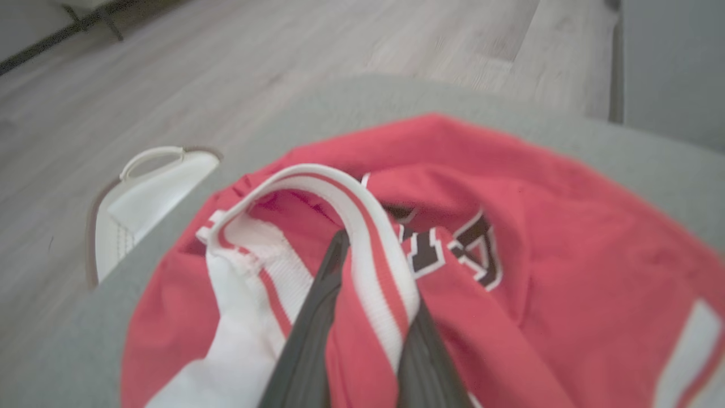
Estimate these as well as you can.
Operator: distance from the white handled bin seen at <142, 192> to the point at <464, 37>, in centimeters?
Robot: About 121.3 centimeters.
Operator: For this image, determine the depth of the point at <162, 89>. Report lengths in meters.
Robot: Depth: 0.985 meters.
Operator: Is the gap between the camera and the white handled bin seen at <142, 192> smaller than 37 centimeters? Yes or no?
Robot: no
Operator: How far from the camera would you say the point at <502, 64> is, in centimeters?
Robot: Roughly 96.9 centimeters.
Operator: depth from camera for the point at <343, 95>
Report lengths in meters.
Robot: That's 0.255 meters.
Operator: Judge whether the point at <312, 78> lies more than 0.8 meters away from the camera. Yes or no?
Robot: yes
